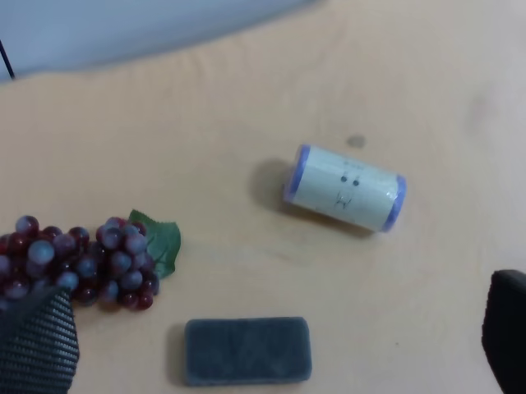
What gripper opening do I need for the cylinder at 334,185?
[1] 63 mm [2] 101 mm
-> 1
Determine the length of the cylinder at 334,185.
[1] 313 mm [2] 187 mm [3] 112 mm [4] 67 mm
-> 3
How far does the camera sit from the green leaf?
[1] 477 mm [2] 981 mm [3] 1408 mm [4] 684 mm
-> 1
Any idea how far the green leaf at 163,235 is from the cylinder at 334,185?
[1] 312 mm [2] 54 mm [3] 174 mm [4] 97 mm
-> 3
